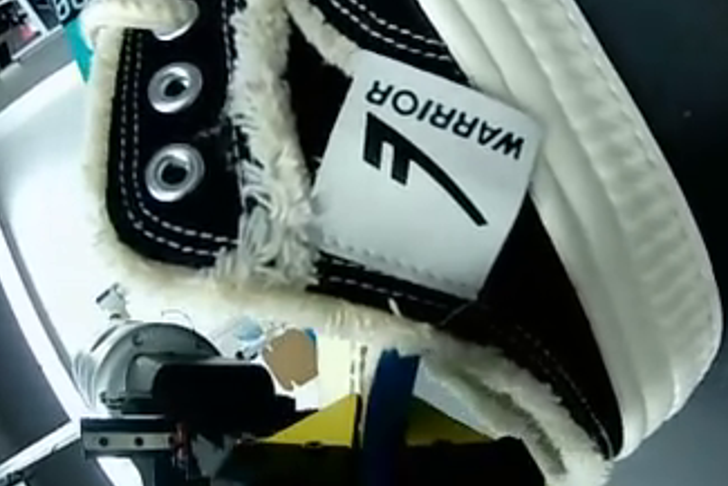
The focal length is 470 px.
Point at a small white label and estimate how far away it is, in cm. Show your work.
Location: (426, 166)
Edges: (389, 273), (456, 85)
Size in the image = sqrt((456 - 389)**2 + (273 - 85)**2) = 200 px
Physical size ~ 3.5 cm
Depth = focal length * physical size / size in the image = 470 * 3.5 / 200 = 8.2 cm
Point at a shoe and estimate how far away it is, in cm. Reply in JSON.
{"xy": [372, 135], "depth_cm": 8.1}
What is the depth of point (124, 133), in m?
0.08
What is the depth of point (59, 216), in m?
2.86
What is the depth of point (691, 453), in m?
0.12
